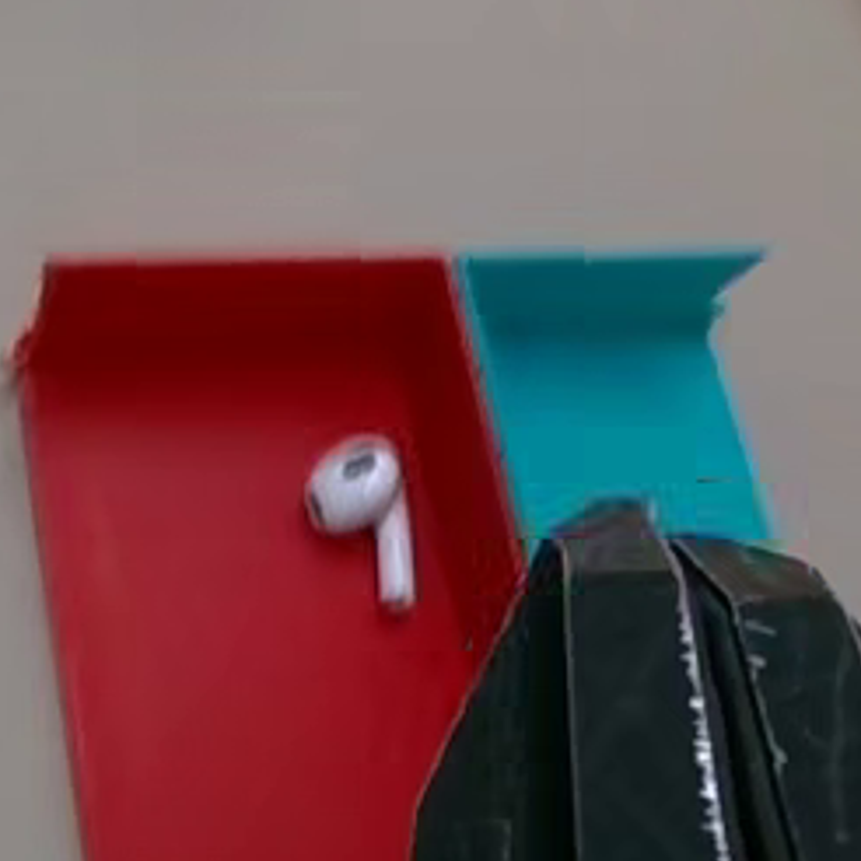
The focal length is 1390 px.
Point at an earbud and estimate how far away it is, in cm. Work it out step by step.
Pixel: (355, 491)
Opposite edges: (326, 532), (409, 518)
Size in the image = √((409 − 326)² + (532 − 518)²) = 84 px
Actual size ≈ 1.6 cm
Distance = focal length × actual size ÷ size in the image = 1390 × 1.6 ÷ 84 = 26.5 cm
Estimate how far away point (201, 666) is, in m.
0.23
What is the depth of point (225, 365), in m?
0.26
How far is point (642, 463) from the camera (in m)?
0.29
